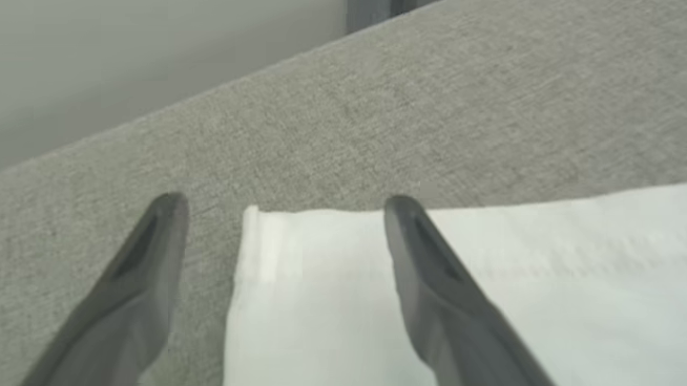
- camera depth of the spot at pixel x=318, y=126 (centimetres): 14.6
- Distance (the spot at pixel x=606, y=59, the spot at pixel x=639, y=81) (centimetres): 1.1
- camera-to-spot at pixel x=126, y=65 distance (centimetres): 42.9
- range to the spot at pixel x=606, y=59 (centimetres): 15.2
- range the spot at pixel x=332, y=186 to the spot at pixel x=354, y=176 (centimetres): 0.6
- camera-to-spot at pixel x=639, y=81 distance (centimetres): 14.6
